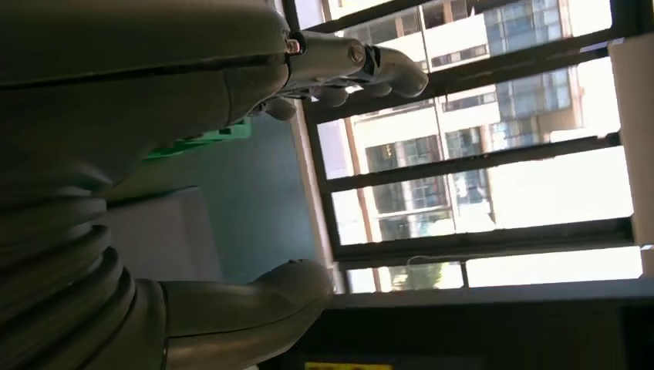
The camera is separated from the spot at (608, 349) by 11.6 in.
